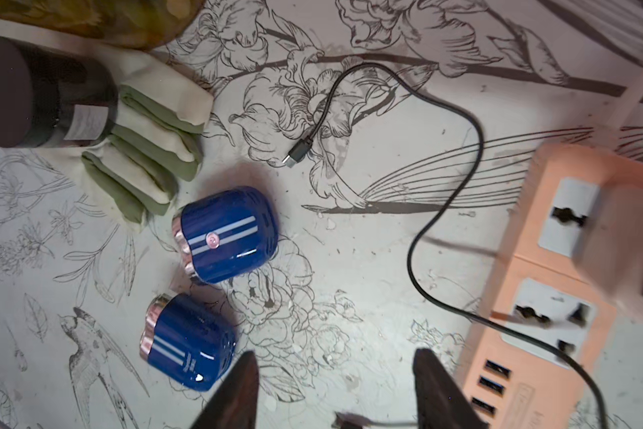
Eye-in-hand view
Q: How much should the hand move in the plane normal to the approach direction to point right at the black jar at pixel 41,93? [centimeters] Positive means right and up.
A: -19.5, 3.5
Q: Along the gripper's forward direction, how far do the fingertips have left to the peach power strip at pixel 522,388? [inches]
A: 1.9
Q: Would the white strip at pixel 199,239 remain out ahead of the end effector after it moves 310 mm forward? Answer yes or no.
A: no
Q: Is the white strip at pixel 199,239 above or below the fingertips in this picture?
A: above
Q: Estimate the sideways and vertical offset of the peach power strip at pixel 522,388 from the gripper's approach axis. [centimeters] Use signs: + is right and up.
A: 9.5, -7.8
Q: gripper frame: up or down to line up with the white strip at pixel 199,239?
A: down
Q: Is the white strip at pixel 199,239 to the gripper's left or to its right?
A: left
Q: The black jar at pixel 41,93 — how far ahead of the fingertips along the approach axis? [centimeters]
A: 15.8
